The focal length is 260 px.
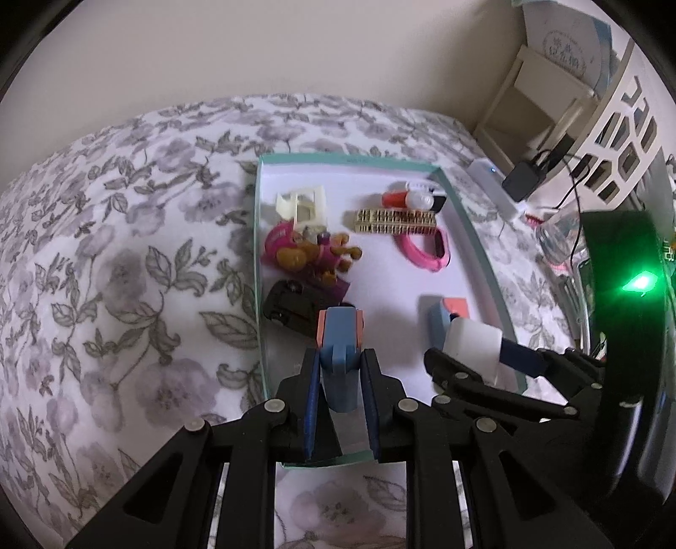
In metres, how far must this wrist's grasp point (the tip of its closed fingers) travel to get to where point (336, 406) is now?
0.035

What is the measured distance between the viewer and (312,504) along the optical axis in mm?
148

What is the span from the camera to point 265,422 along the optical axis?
0.233ft

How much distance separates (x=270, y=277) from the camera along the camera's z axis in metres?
0.220

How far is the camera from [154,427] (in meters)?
0.149

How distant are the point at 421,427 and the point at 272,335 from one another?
0.153 meters

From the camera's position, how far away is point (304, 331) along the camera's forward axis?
0.599ft

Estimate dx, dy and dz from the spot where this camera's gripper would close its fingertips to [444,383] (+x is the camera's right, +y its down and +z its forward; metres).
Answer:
(0.063, 0.020, 0.005)

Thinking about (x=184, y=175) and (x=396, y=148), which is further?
(x=396, y=148)

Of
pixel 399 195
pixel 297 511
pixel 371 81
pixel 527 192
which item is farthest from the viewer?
pixel 371 81

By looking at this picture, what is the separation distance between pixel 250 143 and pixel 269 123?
6.2cm

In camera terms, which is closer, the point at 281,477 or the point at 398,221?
the point at 281,477

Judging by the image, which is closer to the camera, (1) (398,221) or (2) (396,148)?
(1) (398,221)

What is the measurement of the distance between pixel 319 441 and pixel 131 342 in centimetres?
18.0

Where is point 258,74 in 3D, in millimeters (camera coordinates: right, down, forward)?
(-141, -390, 333)

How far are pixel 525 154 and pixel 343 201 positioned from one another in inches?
27.29

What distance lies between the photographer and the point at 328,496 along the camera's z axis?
153 mm

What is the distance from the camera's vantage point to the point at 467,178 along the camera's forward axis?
35.4cm

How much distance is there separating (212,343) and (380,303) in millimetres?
147

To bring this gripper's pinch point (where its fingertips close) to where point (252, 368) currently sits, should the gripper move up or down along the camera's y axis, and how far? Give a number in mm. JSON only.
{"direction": "down", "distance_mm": 26}

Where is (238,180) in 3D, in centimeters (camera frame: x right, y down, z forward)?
(-11.4, -12.7, 26.6)

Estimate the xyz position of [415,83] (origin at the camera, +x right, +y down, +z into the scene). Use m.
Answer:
(0.165, -0.435, 0.399)

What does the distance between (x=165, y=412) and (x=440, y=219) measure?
348mm

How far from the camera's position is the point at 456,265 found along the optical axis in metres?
0.265

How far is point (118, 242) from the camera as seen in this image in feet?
0.677

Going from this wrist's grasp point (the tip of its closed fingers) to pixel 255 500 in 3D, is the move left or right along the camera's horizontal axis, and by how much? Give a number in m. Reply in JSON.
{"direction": "left", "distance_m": 0.018}

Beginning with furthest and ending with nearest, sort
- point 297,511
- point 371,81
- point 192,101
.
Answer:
point 371,81 > point 192,101 > point 297,511
